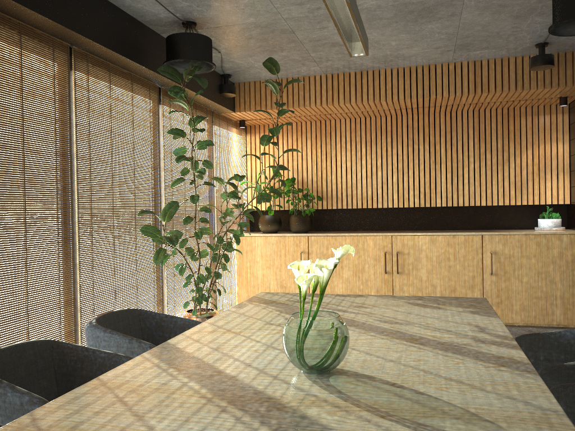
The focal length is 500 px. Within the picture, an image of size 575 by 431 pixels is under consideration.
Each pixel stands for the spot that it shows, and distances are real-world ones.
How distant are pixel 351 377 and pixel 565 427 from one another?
792 millimetres

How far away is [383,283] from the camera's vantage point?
7.21m

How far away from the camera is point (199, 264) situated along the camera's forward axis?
5.76 meters

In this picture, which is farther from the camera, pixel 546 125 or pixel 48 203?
pixel 546 125

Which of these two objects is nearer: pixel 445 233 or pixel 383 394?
pixel 383 394

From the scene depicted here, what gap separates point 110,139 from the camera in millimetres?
4745

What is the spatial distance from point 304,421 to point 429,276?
5.74 meters

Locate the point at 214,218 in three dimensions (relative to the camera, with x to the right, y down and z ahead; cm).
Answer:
(-104, 4, 706)

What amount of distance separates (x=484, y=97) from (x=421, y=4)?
2.43 m

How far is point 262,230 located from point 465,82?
3.64m

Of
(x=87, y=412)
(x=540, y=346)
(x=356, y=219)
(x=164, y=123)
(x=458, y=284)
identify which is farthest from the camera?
(x=356, y=219)

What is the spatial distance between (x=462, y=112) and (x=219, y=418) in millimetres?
7019

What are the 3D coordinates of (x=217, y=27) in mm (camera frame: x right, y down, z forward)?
(-713, -1901, 5040)

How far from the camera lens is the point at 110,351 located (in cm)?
311

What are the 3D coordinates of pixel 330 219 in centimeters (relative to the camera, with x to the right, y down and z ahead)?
(71, 6, 822)

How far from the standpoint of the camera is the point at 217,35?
5265 millimetres

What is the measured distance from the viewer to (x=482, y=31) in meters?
5.30

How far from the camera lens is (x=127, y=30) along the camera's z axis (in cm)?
462

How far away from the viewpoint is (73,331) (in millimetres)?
4193

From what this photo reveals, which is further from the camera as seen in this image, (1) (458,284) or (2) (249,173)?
(2) (249,173)

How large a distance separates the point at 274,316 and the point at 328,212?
504 cm

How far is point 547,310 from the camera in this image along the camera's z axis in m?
6.65

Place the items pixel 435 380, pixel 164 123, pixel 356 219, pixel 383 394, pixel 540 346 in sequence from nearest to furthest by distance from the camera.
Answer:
pixel 383 394 < pixel 435 380 < pixel 540 346 < pixel 164 123 < pixel 356 219
